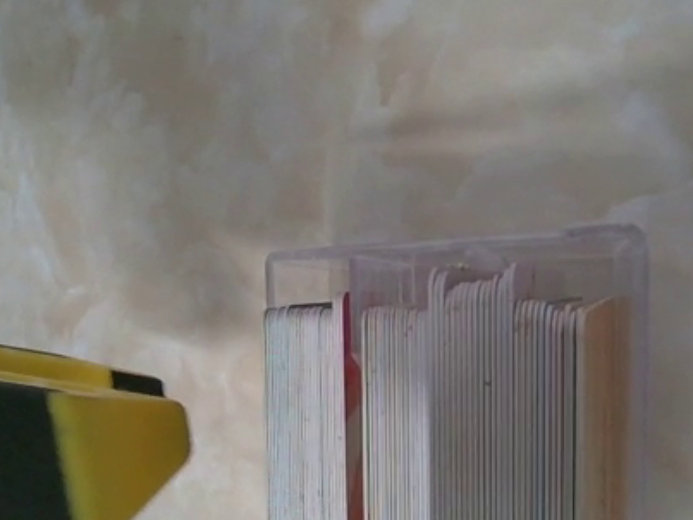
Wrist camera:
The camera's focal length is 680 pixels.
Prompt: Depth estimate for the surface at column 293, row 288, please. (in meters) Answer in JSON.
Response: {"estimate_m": 0.231}

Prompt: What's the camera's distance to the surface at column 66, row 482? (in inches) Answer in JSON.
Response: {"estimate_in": 5.4}

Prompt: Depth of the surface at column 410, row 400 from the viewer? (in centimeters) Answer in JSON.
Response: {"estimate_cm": 11.5}

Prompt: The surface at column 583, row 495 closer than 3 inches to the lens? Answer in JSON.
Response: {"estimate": false}

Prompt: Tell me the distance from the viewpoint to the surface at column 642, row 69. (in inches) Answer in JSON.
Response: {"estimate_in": 6.3}

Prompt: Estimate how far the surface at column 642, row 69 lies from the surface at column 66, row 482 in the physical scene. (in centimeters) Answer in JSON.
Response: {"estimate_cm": 15.7}

